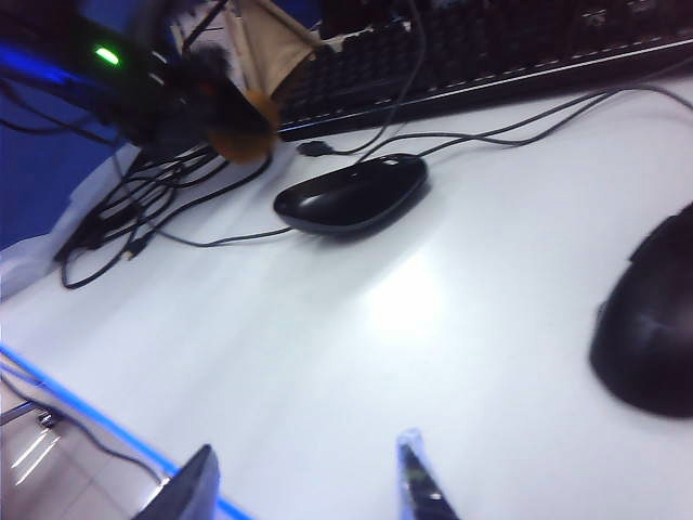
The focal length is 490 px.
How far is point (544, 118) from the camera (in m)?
0.36
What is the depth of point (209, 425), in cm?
28.0
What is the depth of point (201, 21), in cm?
52.1
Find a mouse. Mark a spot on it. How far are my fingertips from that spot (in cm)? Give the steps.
Where the fingertips would meet: at (306, 450), depth ≈ 9.6 cm
Mouse: at (348, 199), depth ≈ 32.4 cm
Ahead = object depth - fingertip depth = 32.4 - 9.6 = 22.8 cm
Right of the fingertips ≈ 0.6 cm
Down from the fingertips ≈ -7.6 cm
Straight-line distance = sqrt(ahead^2 + right^2 + down^2) = sqrt(22.8^2 + 0.6^2 + (-7.6)^2) = 24.0 cm
